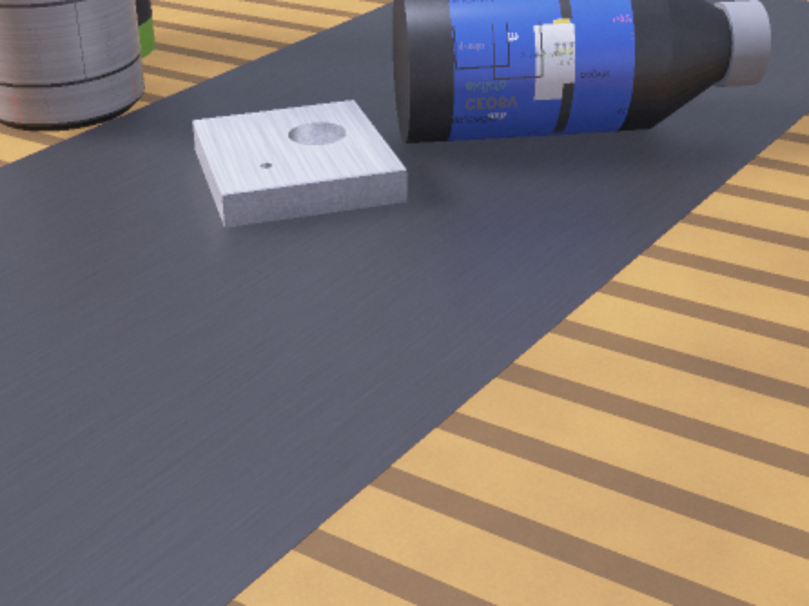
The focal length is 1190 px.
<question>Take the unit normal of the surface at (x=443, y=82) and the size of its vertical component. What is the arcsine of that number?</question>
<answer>5°</answer>
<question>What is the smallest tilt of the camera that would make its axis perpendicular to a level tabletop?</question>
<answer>59°</answer>
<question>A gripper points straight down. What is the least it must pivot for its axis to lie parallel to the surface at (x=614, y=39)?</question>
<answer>27°</answer>
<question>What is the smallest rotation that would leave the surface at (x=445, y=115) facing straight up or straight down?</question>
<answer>69°</answer>
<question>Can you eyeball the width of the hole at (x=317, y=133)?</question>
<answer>21 mm</answer>
